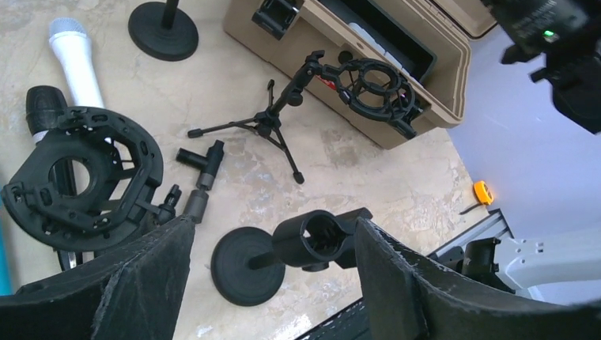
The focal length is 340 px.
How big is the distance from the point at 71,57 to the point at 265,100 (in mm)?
297

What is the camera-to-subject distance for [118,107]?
476 mm

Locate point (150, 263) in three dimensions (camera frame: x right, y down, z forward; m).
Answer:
(-0.044, 0.027, 0.099)

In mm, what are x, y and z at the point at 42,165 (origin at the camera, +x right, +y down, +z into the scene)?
(-188, -3, 241)

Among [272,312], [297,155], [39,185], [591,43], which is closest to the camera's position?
[39,185]

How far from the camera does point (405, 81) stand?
1.424 feet

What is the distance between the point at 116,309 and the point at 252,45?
23.56 inches

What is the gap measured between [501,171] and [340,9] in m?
0.527

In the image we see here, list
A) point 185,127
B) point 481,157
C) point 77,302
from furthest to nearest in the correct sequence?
point 481,157 → point 185,127 → point 77,302

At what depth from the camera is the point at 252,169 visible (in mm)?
549

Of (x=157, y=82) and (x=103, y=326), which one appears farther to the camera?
(x=157, y=82)

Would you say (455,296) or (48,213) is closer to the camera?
(455,296)

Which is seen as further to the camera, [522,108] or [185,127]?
[522,108]

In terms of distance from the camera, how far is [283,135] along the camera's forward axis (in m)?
0.603

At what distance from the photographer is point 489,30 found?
0.669m

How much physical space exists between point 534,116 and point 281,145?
56.5cm

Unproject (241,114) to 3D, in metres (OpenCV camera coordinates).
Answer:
(-0.100, -0.095, 0.576)

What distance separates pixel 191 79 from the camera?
0.552 meters

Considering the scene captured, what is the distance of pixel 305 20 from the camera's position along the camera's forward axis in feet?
1.716

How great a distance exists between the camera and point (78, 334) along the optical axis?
2.57 inches

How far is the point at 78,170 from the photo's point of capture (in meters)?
0.423

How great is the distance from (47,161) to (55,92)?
0.217m

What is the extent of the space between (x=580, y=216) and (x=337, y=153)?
0.525m
